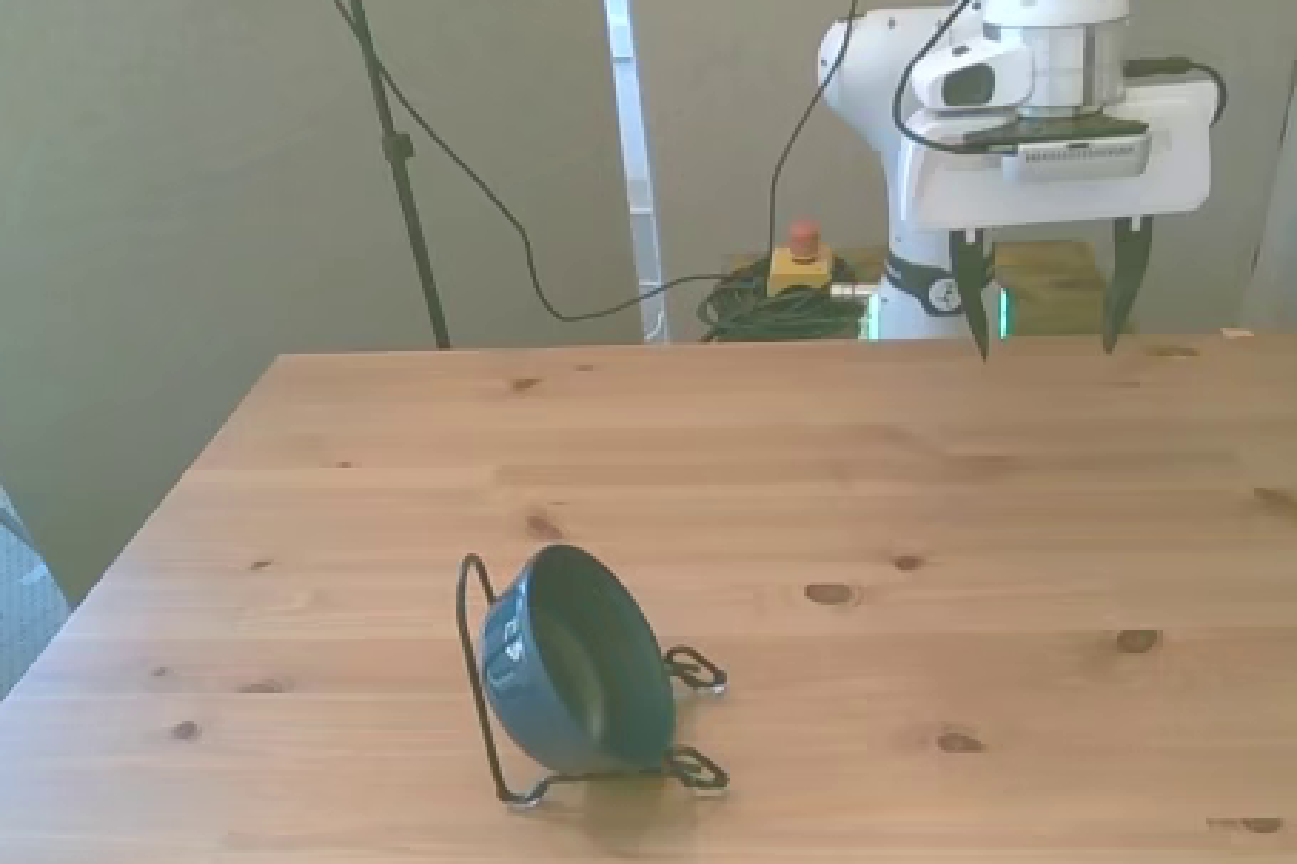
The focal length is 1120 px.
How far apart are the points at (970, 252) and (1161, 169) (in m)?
0.127
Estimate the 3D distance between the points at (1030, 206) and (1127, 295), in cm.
9.6
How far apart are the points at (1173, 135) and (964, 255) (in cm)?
14.5
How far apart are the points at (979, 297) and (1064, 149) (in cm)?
10.9
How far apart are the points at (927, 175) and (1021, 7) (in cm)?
11.2
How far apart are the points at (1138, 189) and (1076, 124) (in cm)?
6.6
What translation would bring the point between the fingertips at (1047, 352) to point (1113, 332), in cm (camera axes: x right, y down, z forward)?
4.0, -1.2, -1.8
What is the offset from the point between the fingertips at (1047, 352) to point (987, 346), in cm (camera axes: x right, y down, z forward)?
-4.4, -0.3, -1.3
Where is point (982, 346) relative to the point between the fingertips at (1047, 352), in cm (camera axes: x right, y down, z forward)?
-4.8, -0.3, -1.4
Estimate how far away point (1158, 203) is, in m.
0.714
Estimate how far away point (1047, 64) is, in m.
0.652
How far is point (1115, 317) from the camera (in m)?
0.757
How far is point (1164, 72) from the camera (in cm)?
69.1
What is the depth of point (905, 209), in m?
0.714
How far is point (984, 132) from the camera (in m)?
0.687
